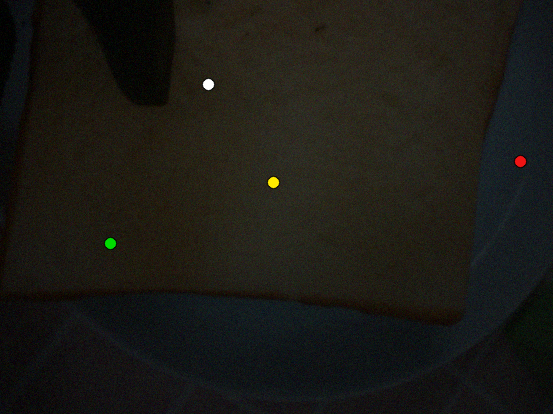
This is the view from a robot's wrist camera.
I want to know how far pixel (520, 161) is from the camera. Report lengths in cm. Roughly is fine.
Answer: 18 cm
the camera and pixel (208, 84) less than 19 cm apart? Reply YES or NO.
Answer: YES
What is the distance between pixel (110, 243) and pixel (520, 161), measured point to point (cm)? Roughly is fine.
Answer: 14 cm
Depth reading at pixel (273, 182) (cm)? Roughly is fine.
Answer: 13 cm
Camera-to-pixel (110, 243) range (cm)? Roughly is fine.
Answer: 12 cm
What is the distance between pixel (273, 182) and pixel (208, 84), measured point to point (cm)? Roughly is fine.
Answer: 3 cm
